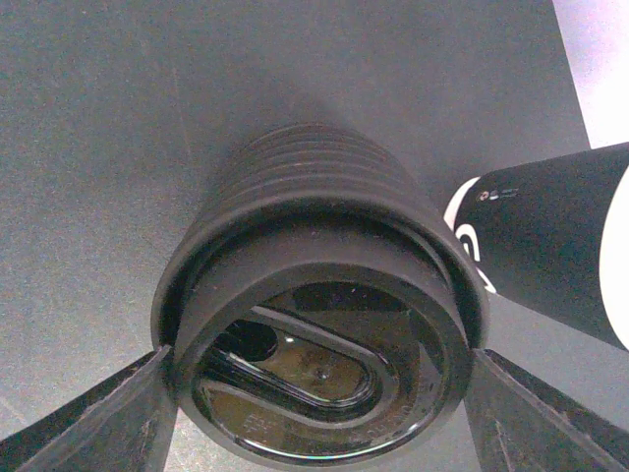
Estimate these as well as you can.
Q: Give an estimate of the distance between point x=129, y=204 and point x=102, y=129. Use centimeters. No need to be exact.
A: 3 centimeters
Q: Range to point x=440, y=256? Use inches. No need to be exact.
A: 4 inches
